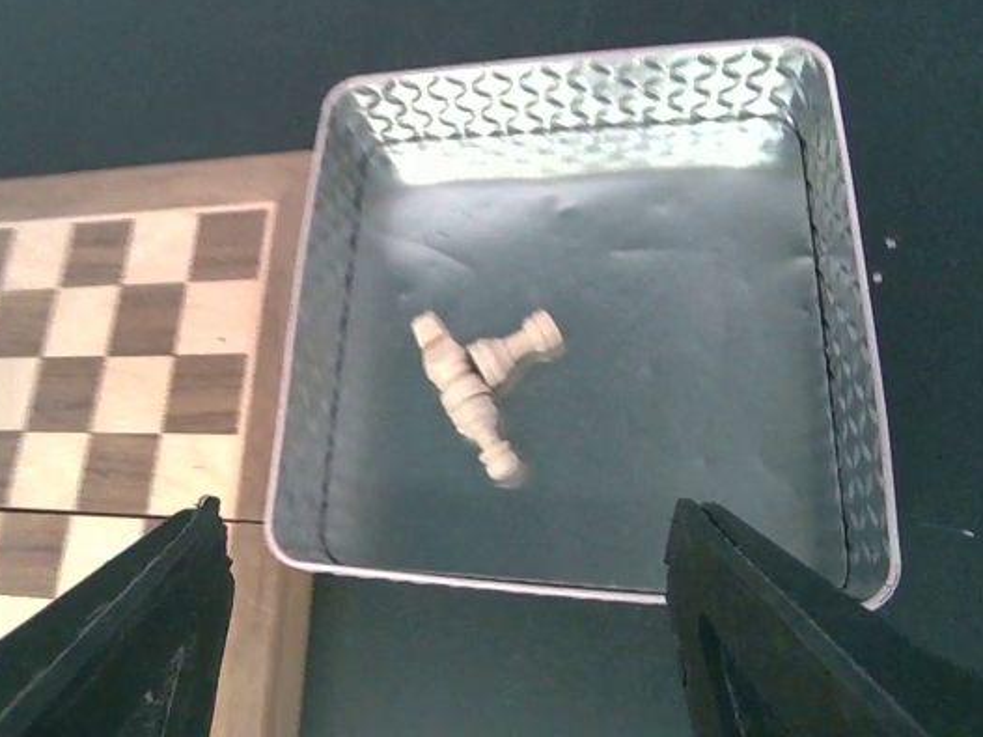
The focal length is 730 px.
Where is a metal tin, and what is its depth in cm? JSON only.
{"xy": [655, 196], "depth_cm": 27.2}
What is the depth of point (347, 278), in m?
0.286
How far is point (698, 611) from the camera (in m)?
0.084
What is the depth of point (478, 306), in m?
0.273
